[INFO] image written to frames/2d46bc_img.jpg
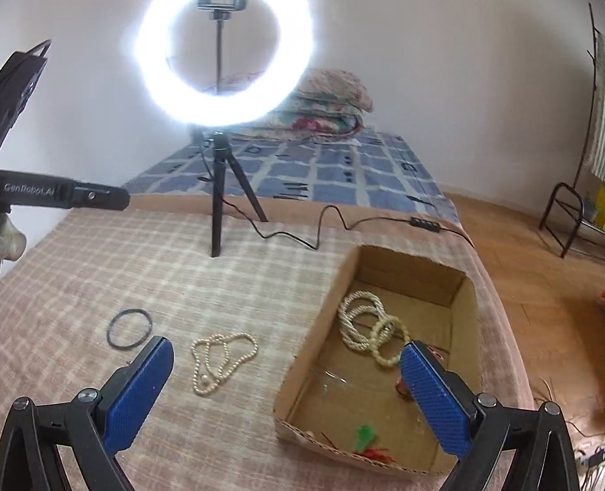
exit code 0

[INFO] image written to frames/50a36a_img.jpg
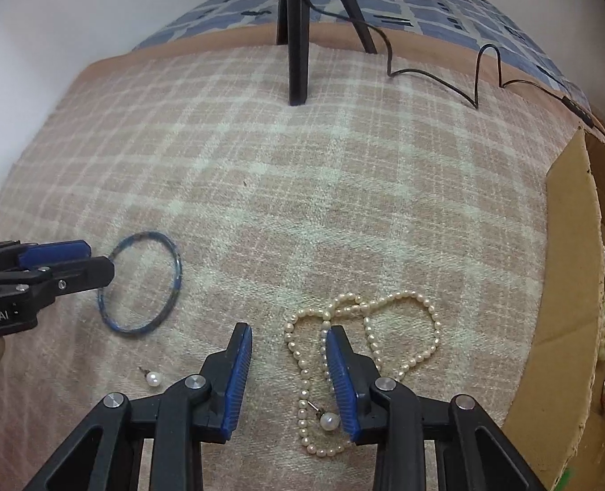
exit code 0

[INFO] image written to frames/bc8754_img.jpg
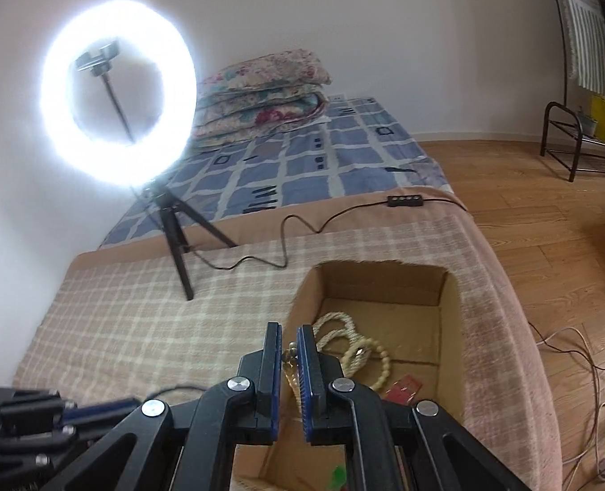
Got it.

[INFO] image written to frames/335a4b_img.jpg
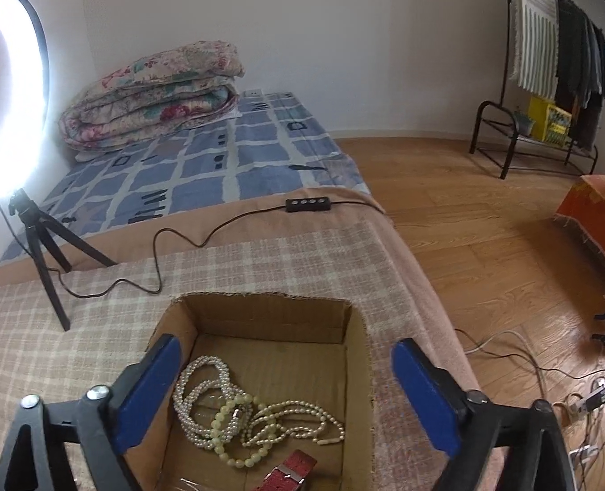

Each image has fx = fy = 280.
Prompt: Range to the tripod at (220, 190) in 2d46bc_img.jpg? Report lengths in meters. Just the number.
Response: 0.430

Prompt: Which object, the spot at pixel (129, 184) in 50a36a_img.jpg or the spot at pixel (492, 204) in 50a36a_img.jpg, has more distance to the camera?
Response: spot at pixel (129, 184) in 50a36a_img.jpg

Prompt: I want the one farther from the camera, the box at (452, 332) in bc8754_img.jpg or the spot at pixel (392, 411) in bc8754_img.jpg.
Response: box at (452, 332) in bc8754_img.jpg

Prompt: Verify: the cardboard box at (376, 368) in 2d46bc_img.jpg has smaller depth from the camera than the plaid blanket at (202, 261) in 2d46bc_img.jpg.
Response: yep

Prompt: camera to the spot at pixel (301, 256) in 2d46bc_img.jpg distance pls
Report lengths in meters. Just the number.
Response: 0.443

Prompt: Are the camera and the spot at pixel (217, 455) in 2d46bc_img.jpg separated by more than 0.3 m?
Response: nope

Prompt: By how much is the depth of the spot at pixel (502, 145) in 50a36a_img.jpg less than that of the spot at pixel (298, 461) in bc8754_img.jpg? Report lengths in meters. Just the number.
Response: 0.030

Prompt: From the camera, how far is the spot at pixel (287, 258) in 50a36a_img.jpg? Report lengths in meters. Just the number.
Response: 0.147

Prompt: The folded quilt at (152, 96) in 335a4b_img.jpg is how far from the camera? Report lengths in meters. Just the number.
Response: 0.760

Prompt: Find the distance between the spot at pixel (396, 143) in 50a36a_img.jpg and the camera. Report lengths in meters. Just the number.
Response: 0.179

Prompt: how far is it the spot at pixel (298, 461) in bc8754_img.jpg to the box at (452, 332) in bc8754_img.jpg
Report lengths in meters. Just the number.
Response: 0.200

